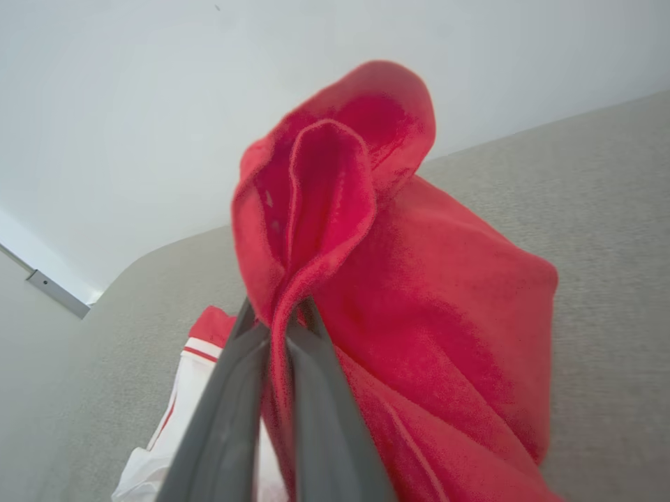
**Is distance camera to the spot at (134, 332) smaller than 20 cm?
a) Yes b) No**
b)

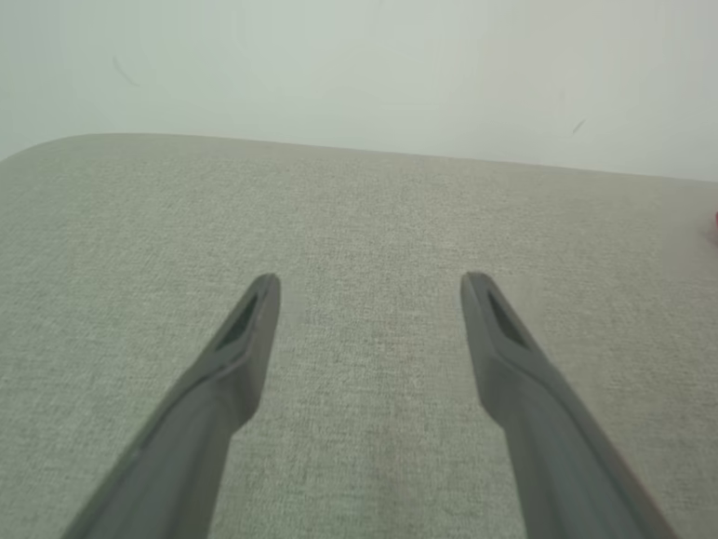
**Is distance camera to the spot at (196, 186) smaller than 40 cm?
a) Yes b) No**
a)

